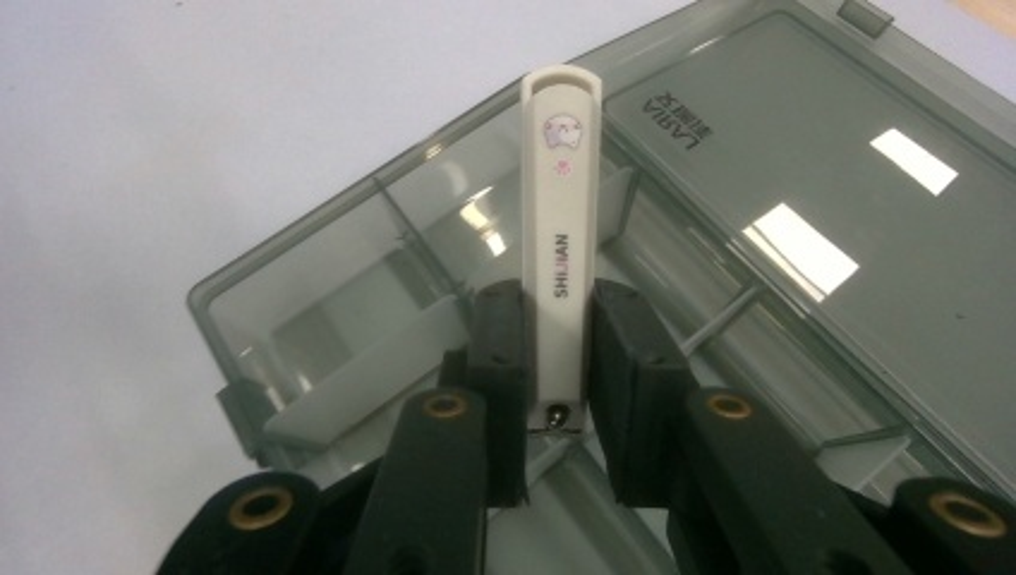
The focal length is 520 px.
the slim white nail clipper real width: 1.2 cm
